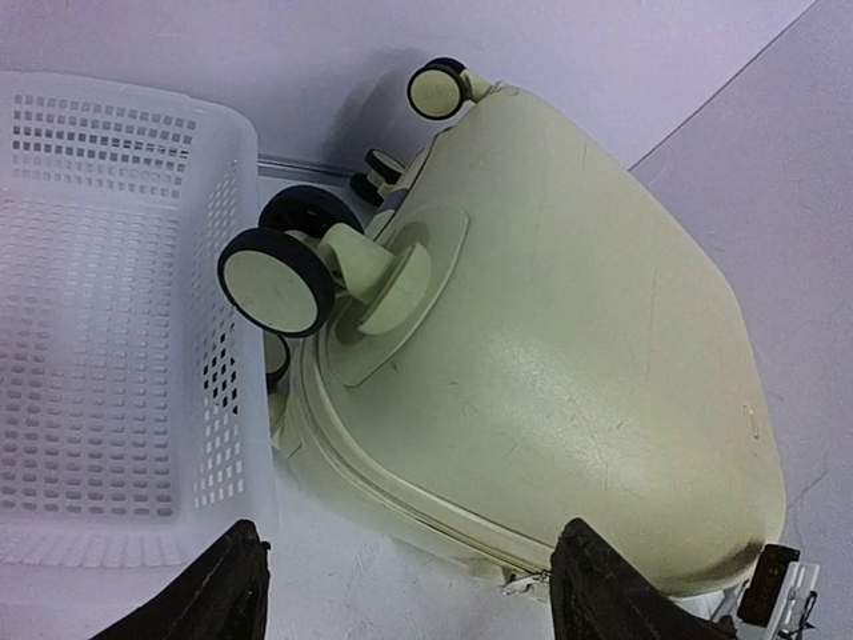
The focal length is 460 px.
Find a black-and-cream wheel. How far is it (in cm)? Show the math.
Location: (273, 279)
Endpoints: (228, 246), (326, 319)
Size in pixels = √((326 - 228)² + (319 - 246)²) = 122 px
Real size ≈ 5.1 cm
Distance from the camera = focal length · real size / size in pixels = 460 · 5.1 / 122 = 19.2 cm
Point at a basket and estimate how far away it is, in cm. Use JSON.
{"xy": [135, 430], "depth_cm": 27.0}
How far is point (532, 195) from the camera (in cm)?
24.3
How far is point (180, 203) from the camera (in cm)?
37.2
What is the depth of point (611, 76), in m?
0.52
